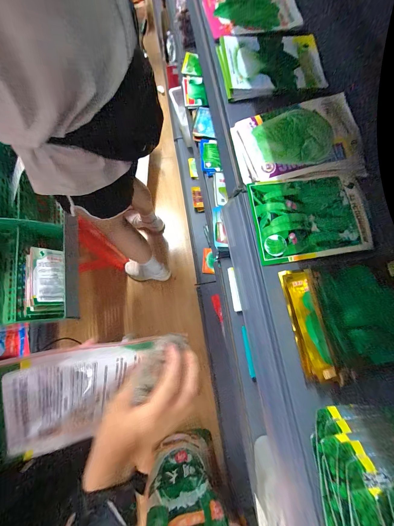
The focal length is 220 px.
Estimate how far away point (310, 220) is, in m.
0.33
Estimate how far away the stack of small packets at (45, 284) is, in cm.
70.8
